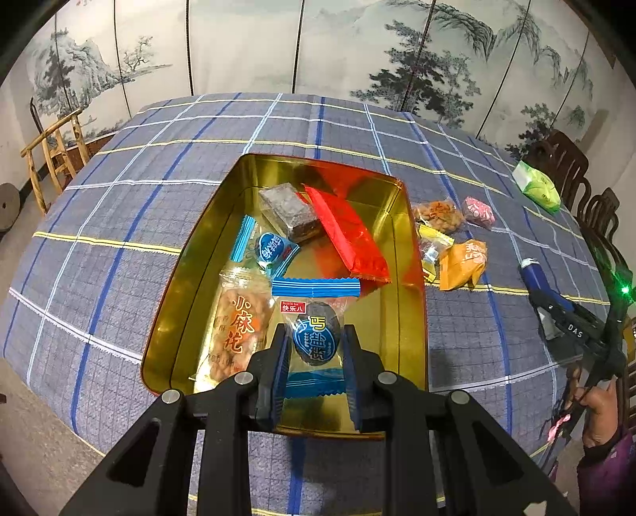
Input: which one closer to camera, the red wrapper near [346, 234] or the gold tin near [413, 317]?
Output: gold tin
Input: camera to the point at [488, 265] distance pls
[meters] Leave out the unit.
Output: 0.256
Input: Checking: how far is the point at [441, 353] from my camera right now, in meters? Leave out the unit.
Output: 0.190
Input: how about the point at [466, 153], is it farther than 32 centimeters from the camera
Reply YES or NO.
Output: YES.
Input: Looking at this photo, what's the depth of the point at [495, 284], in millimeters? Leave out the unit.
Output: 241
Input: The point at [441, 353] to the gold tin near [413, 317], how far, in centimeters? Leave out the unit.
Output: 5.8
